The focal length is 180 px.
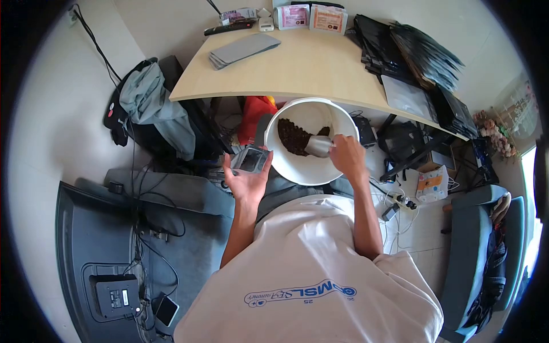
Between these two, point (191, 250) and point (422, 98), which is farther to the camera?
point (191, 250)

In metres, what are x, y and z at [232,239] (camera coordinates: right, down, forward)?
(-0.108, 0.144, 0.385)

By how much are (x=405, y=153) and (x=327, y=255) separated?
3.429 feet

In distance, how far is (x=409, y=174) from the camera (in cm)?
105.9

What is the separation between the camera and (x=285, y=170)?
1.676ft

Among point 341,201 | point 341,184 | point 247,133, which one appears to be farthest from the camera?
point 247,133

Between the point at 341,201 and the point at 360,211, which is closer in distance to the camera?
the point at 360,211

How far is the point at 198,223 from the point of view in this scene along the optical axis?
60.6cm

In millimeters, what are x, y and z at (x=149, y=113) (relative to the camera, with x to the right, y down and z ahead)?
(-462, -232, 469)

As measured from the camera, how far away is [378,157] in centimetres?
108.9

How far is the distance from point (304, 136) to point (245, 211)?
1.271 ft

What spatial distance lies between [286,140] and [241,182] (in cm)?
28.7

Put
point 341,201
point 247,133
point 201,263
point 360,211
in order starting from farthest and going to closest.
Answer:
point 247,133 → point 201,263 → point 341,201 → point 360,211

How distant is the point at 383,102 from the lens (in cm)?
35.6

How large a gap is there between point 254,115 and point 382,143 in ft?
2.929

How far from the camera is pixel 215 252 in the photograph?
1.894 feet

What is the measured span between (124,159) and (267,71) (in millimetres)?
692

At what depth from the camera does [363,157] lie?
1.110ft

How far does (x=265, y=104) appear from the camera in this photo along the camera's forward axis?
3.095ft

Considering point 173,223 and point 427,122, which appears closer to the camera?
point 427,122

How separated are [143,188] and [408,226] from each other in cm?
151.1

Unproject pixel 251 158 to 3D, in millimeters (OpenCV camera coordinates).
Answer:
(-75, -54, 482)

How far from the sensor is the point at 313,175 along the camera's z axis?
0.518 meters
